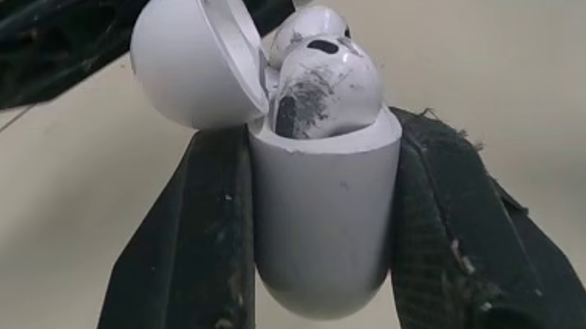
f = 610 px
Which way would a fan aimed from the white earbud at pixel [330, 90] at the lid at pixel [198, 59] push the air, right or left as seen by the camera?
Left.
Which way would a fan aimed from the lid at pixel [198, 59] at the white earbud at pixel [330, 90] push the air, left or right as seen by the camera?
Right.
